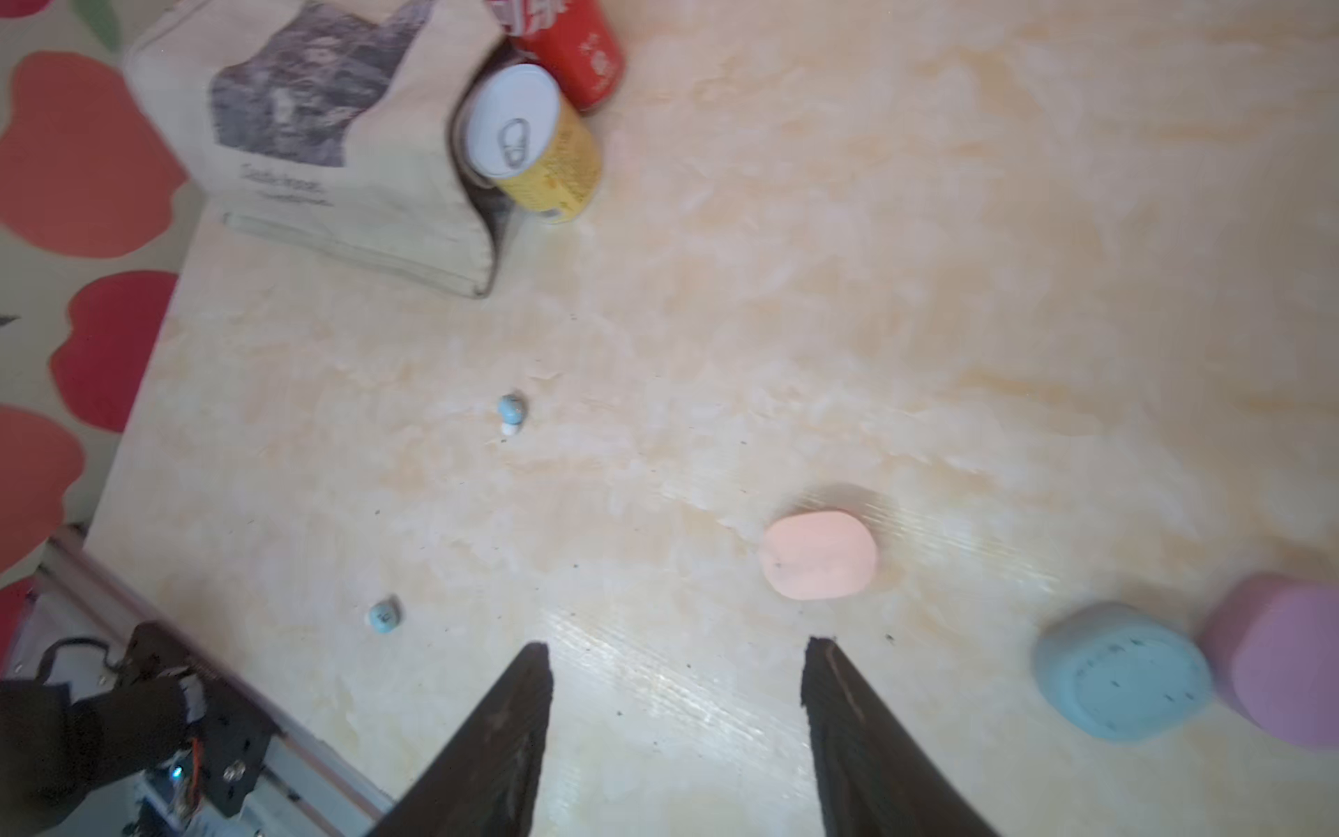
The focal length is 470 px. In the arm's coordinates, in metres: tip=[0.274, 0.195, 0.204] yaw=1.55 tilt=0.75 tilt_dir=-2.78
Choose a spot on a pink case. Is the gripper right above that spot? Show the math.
Pink case: at (817, 556)
Spot straight below the gripper: (781, 572)
Offset right in the picture ≈ 0.021 m
Offset up in the picture ≈ 0.009 m
Picture right, in the arm's axes = (cos(yaw), sin(yaw)) = (cos(1.55), sin(1.55)) = (0.021, 1.000)
Picture up, in the arm's axes = (-sin(yaw), cos(yaw)) = (-1.000, 0.021)
Move = offset right · picture right + offset up · picture up = 0.021 · (0.021, 1.000) + 0.009 · (-1.000, 0.021) = (-0.009, 0.021) m
Goal = tip + move = (0.274, 0.195) + (-0.009, 0.021) = (0.265, 0.216) m
Length of the move = √((-0.009)² + 0.021²) = 0.023 m
Lined up (within 0.02 m)? 0.023 ≥ 0.02, so no
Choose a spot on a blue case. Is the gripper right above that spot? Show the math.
Blue case: at (1124, 671)
Spot straight below the gripper: (781, 572)
Offset right in the picture ≈ 0.146 m
Offset up in the picture ≈ -0.031 m
Picture right, in the arm's axes = (cos(yaw), sin(yaw)) = (cos(1.55), sin(1.55)) = (0.021, 1.000)
Picture up, in the arm's axes = (-sin(yaw), cos(yaw)) = (-1.000, 0.021)
Move = offset right · picture right + offset up · picture up = 0.146 · (0.021, 1.000) + (-0.031) · (-1.000, 0.021) = (0.034, 0.145) m
Goal = tip + move = (0.274, 0.195) + (0.034, 0.145) = (0.308, 0.340) m
Length of the move = √(0.034² + 0.145²) = 0.149 m
Lined up (within 0.02 m)? 0.149 ≥ 0.02, so no
